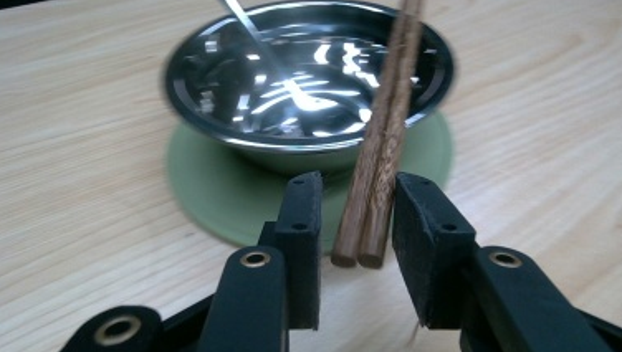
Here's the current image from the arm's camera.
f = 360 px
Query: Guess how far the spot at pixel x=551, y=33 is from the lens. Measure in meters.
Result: 0.299 m
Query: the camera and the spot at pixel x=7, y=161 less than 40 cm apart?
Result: Yes
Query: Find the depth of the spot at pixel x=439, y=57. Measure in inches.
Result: 6.8 in
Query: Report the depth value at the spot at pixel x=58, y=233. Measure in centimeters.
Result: 17.2 cm
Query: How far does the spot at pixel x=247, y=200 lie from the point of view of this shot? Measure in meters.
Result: 0.177 m
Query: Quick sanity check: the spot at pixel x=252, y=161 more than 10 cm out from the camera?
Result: Yes
